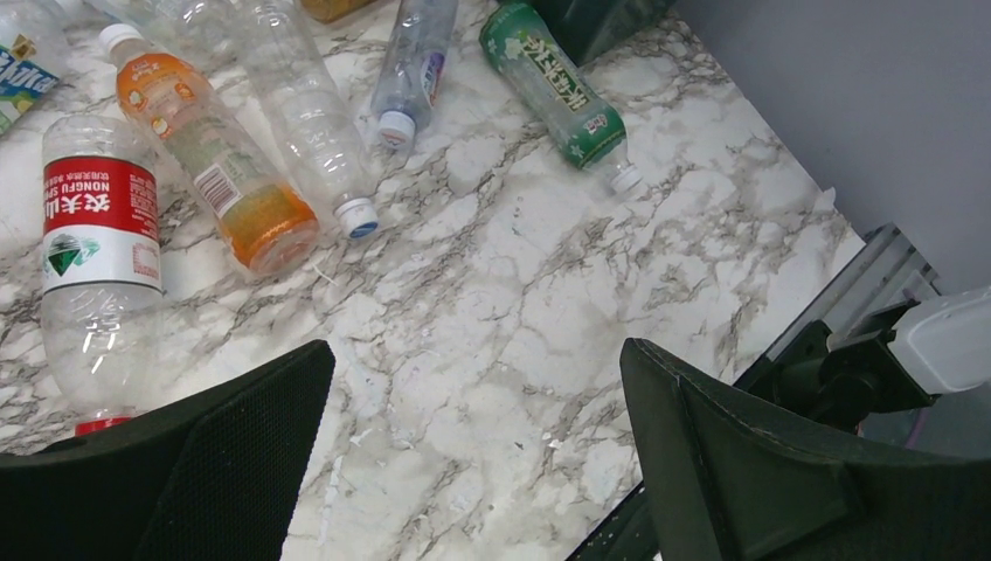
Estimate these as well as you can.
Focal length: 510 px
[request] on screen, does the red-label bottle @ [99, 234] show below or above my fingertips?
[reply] Above
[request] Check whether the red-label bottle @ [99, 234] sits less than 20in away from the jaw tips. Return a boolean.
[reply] True
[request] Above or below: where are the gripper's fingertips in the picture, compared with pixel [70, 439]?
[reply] Above
